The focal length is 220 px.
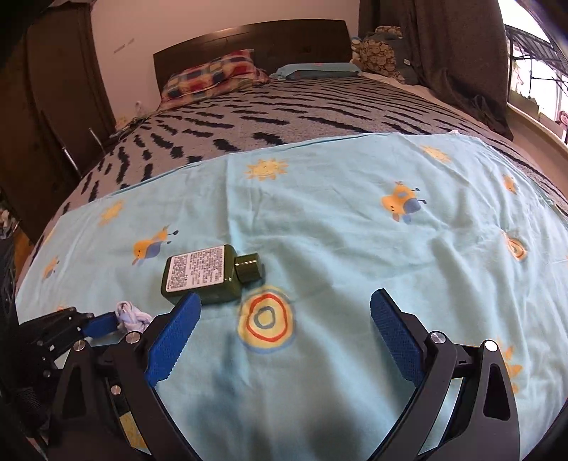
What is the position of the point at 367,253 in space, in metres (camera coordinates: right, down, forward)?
(0.068, 0.016, 0.167)

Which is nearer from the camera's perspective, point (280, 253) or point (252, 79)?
point (280, 253)

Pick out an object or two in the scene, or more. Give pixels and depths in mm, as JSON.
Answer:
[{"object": "green bottle", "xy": [205, 274], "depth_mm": 153}]

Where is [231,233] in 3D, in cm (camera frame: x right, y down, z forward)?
(-5.0, 0.0, 21.0)

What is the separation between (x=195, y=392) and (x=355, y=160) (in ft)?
1.03

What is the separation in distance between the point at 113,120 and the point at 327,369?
7.102ft

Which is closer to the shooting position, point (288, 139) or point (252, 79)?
point (288, 139)

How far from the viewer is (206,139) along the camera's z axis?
0.46m

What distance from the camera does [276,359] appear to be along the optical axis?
0.401ft

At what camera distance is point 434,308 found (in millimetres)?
121

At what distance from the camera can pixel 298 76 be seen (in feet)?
3.45

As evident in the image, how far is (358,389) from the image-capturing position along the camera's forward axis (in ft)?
0.31

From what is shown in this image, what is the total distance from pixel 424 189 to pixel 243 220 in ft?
0.71

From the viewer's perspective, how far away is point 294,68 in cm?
104.5

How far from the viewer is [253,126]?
46.5 cm

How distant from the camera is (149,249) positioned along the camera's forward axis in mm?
219

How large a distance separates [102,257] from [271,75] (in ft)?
4.71

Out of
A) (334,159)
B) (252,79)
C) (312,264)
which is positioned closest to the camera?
(312,264)
